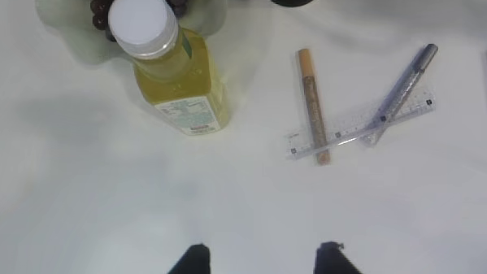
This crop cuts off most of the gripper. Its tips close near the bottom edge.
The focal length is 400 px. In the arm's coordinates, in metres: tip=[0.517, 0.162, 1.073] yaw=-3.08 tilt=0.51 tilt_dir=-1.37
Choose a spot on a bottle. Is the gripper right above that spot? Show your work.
Bottle: at (178, 81)
Spot straight below the gripper: (279, 237)
Error right in the picture ~ -0.074 m
Error up in the picture ~ 0.120 m
Picture right, in the arm's axes = (cos(yaw), sin(yaw)) = (cos(-3.08), sin(-3.08)) = (-0.998, -0.062)
Picture up, in the arm's axes = (-sin(yaw), cos(yaw)) = (0.062, -0.998)
Move = error right * picture right + error up * picture up = -0.074 * (-0.998, -0.062) + 0.120 * (0.062, -0.998) = (0.081, -0.115) m
New position = tip + move = (0.517, 0.162) + (0.081, -0.115) = (0.598, 0.047) m
Distance to move = sqrt(0.081**2 + (-0.115)**2) = 0.141 m
Lined up (within 0.02 m)? 0.141 >= 0.02, so no
